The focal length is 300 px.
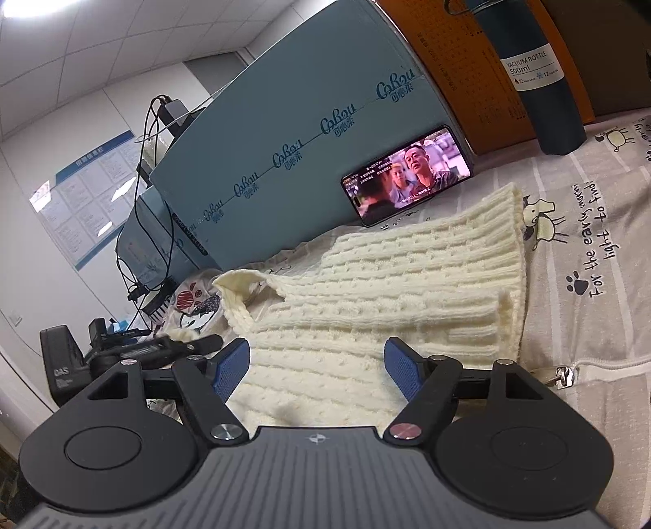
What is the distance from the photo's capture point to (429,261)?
209 mm

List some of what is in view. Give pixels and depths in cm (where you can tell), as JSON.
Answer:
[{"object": "phone", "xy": [407, 175], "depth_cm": 35.0}, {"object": "printed bed sheet", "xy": [590, 252]}, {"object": "dark vacuum bottle", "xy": [537, 77], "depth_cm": 19.0}, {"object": "teal carton", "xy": [305, 134], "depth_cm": 37.1}]

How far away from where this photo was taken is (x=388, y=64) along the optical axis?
0.953 feet

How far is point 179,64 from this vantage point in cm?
277.9

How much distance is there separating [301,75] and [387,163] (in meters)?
0.159

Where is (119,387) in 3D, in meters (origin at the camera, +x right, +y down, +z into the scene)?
(-0.057, 0.035, 0.070)

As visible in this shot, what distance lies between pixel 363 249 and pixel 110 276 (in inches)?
95.78

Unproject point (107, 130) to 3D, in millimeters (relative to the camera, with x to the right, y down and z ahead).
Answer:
(-1948, -1305, 2118)

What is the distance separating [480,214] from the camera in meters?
0.186

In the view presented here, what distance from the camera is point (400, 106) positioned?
31.7 cm

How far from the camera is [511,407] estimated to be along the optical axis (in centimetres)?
5.6

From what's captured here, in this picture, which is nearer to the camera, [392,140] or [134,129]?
[392,140]

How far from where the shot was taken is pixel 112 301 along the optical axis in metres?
2.008

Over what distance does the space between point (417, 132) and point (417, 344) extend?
0.286 m

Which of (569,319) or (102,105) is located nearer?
(569,319)

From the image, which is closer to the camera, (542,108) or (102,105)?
(542,108)

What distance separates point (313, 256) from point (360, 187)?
0.376ft

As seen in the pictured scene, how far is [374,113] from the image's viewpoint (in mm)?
331
